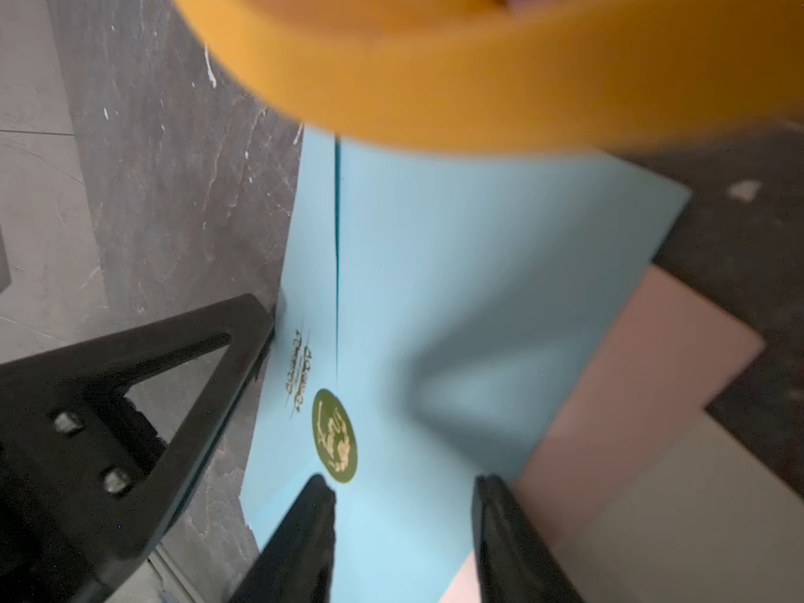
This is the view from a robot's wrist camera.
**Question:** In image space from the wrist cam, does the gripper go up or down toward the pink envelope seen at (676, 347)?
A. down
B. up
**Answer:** B.

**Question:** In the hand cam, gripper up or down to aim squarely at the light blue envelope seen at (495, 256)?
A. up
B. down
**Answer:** A.

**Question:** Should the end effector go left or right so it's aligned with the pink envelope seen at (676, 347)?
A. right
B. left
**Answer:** A.

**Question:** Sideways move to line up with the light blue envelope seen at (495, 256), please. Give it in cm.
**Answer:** 1.9 cm right

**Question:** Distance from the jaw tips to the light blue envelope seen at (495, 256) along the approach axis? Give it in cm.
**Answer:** 2.0 cm

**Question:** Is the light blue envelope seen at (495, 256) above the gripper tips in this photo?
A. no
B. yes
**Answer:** B.

